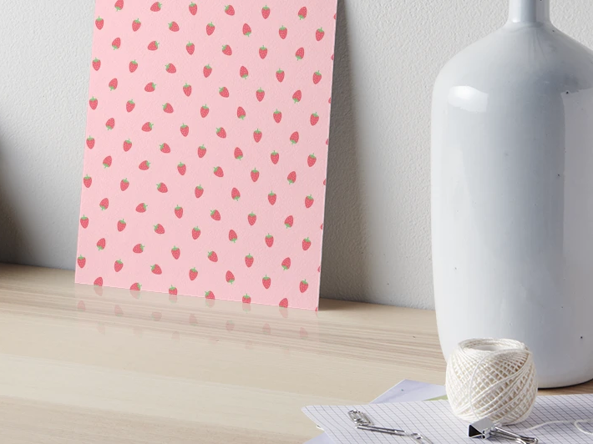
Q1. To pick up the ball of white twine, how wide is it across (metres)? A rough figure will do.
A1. That'd be about 0.06 m.

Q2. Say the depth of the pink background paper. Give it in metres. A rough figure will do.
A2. It's about 1.17 m away.

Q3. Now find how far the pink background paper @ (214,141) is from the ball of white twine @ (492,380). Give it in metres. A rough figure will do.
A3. About 0.35 m, straight-line.

